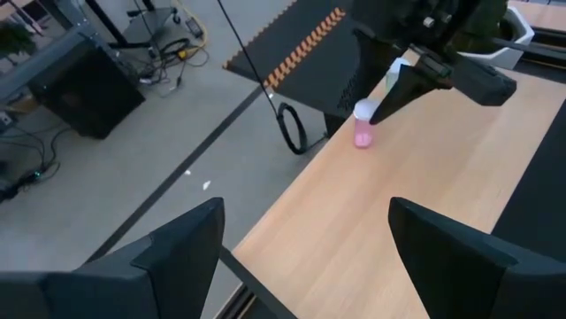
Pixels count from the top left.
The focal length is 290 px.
> How far forward of the tool tip is the white cap seen at x=364, y=108, along the tool axis?
A. 11 centimetres
B. 21 centimetres
B. 21 centimetres
> What's the left-right separation from the fingertips to the white cap seen at x=364, y=108?
A. 7 centimetres to the left
B. 7 centimetres to the right
B. 7 centimetres to the right
